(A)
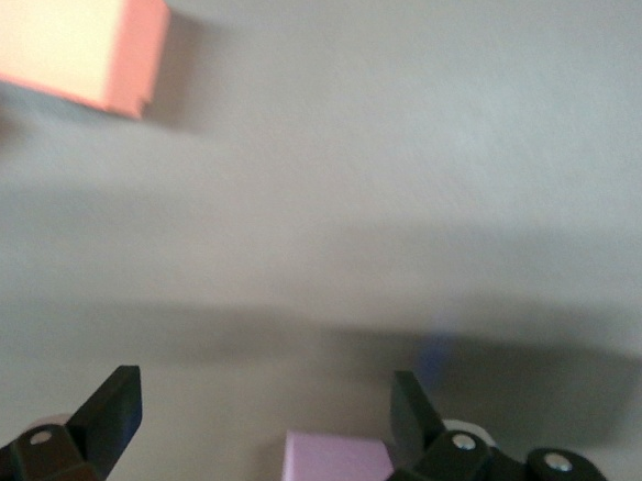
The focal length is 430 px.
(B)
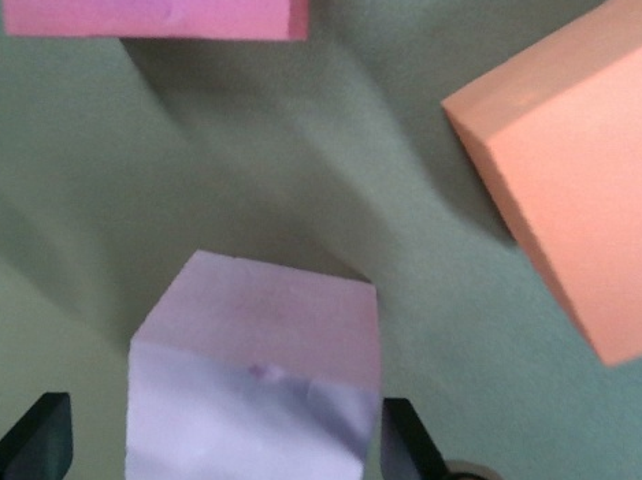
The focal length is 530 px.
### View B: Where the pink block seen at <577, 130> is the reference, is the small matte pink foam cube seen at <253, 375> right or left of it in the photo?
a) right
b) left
b) left

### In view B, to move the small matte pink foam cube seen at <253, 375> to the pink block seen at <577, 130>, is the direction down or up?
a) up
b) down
a) up

